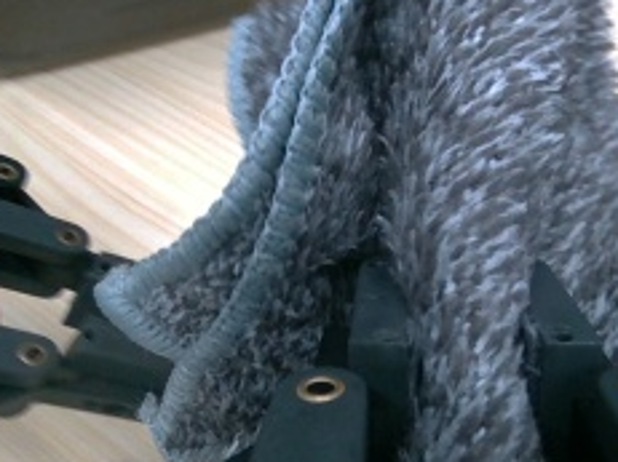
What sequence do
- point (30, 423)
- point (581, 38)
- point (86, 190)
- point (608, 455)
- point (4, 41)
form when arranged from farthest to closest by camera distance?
1. point (4, 41)
2. point (86, 190)
3. point (30, 423)
4. point (581, 38)
5. point (608, 455)

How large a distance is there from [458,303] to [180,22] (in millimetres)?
281

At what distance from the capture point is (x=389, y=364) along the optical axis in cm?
7.4

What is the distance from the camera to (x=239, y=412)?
9.8 centimetres

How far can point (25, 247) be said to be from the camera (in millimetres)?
147

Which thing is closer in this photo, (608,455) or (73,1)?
(608,455)

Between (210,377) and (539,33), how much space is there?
7.6cm

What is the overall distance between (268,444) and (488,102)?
0.058 m

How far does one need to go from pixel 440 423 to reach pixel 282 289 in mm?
34

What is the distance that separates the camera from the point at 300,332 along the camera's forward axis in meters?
0.096

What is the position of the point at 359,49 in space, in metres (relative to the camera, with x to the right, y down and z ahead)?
(0.008, -0.029, 0.093)

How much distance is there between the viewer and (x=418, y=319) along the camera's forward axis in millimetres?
81

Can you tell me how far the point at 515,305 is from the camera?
0.253 feet

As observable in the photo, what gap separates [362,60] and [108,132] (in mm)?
214

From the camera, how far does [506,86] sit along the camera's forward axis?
86 mm

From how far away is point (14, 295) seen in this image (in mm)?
236

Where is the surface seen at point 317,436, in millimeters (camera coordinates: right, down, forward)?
(1, 22, 62)

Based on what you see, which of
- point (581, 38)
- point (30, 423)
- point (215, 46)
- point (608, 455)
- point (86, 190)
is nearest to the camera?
point (608, 455)

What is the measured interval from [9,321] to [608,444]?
0.729ft

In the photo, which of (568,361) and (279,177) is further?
(279,177)

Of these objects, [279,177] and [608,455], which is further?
[279,177]

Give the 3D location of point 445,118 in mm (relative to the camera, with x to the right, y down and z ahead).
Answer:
(21, -17, 87)

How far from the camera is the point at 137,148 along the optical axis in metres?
0.278
